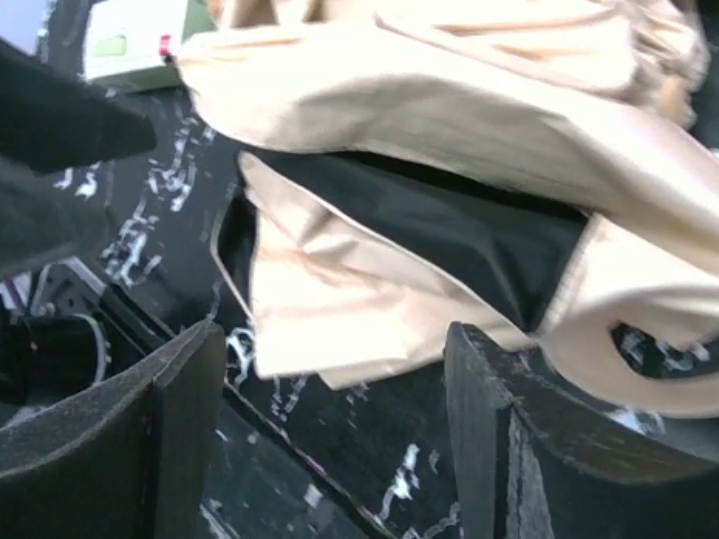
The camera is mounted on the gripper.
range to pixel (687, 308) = 17 cm
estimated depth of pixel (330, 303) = 28 cm
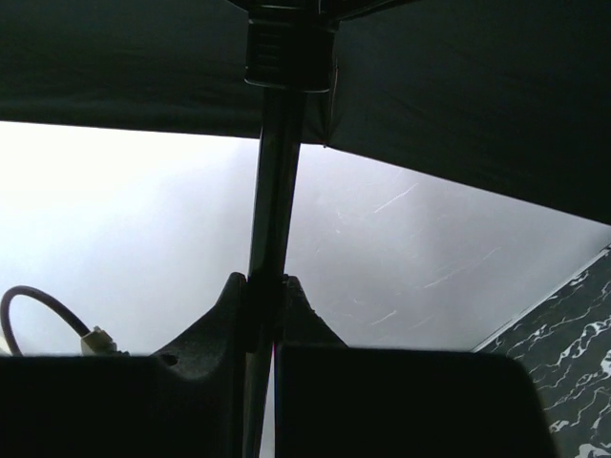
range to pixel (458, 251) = 80 cm
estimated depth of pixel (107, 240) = 70 cm
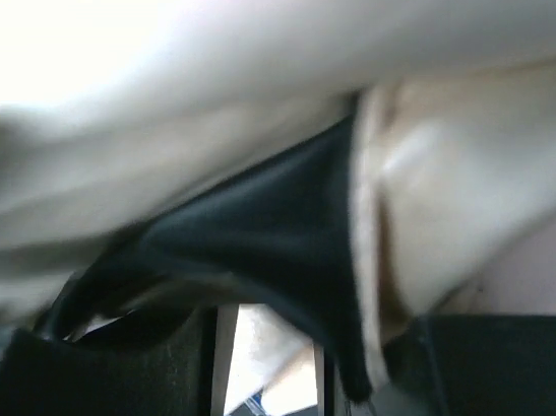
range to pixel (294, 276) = 7 cm
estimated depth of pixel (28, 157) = 7 cm
